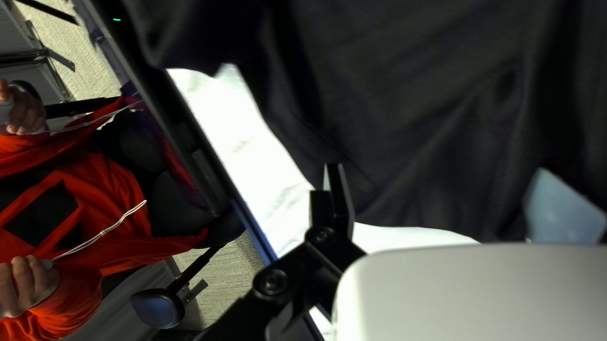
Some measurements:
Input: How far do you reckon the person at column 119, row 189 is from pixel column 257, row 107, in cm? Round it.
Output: Just about 78 cm.
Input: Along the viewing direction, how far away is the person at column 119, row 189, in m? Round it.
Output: The person at column 119, row 189 sits about 0.88 m away.
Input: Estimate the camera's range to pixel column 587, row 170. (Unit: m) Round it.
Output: It's 0.17 m away.
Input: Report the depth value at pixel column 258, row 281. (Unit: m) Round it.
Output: Roughly 0.10 m.
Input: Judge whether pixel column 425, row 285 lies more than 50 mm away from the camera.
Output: yes
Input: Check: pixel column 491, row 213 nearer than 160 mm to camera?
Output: no
